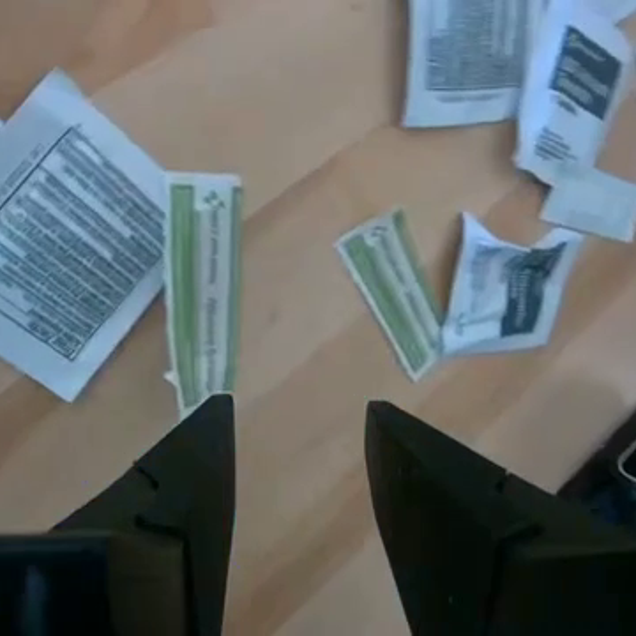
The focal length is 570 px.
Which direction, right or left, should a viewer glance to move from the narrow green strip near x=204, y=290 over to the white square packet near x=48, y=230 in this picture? Left.
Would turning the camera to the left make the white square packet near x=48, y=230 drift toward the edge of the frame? No.
